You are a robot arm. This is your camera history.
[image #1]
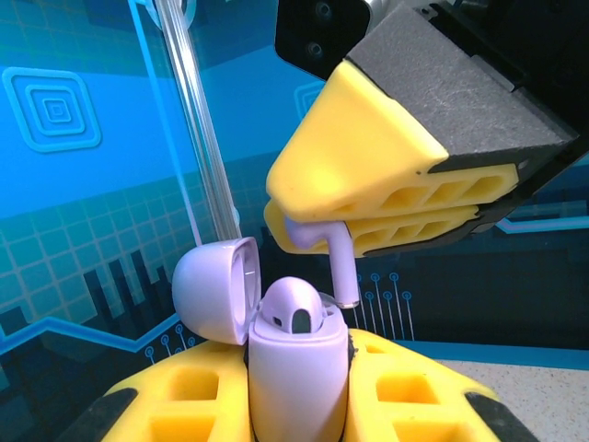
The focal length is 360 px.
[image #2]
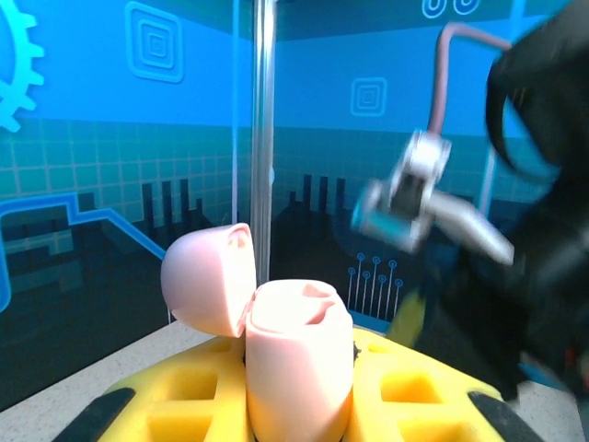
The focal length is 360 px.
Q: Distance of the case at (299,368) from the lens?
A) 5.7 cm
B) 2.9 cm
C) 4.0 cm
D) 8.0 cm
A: A) 5.7 cm
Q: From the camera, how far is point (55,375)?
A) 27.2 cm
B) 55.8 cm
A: B) 55.8 cm
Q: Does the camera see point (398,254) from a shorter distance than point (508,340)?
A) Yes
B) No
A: B) No
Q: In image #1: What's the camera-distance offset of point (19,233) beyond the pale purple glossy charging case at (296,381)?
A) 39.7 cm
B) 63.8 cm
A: A) 39.7 cm
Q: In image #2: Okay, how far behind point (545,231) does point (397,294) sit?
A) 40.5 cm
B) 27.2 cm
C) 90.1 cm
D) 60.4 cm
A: D) 60.4 cm
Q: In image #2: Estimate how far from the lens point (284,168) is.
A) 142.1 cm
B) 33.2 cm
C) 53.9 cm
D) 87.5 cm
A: D) 87.5 cm
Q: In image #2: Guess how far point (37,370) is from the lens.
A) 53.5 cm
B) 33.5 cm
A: A) 53.5 cm
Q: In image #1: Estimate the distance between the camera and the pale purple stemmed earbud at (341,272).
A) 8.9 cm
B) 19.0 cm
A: A) 8.9 cm
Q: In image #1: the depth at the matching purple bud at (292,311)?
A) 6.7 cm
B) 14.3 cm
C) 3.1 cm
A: A) 6.7 cm
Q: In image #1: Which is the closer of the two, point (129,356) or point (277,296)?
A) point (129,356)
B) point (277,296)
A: B) point (277,296)
